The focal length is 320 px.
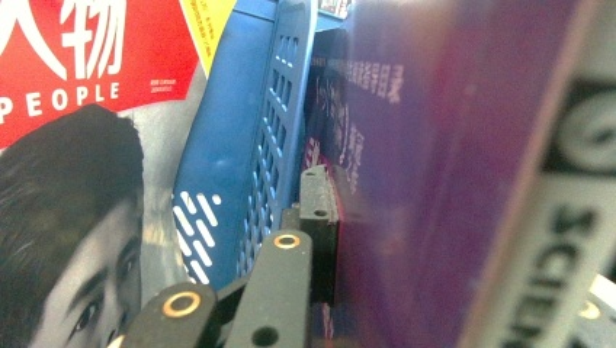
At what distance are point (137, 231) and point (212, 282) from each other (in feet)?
0.374

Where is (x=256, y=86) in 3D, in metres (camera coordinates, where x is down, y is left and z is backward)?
(-0.056, 0.033, -0.201)

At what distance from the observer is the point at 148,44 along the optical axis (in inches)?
5.13

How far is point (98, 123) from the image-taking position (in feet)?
0.365

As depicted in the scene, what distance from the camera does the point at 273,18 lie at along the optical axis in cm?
18.8

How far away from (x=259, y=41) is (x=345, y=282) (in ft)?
0.519

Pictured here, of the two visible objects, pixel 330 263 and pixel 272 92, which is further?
pixel 272 92

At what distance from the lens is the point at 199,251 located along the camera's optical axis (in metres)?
0.243

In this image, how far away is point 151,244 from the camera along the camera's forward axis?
0.183 meters

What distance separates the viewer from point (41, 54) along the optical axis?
0.267 ft

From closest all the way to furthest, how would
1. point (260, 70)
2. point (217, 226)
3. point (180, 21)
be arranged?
1. point (180, 21)
2. point (260, 70)
3. point (217, 226)

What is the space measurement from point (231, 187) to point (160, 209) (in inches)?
1.99

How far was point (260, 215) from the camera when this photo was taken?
170mm

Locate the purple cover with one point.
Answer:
[420, 181]

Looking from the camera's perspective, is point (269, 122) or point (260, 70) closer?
point (269, 122)

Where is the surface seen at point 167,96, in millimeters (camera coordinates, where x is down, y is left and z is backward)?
(-39, 72, -160)

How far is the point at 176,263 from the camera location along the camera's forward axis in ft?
0.731

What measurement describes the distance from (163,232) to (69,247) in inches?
3.97
